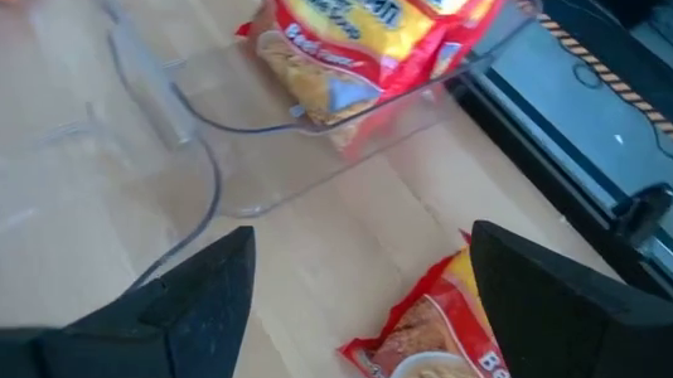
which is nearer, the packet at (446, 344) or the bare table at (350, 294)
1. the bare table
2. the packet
2
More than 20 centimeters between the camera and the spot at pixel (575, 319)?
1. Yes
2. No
2
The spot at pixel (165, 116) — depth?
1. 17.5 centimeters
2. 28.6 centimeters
2
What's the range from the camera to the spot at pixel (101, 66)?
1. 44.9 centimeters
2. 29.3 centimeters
2
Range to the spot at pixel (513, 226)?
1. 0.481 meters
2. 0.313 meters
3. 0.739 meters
2
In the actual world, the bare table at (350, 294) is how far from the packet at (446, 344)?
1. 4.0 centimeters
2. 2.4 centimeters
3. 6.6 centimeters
3
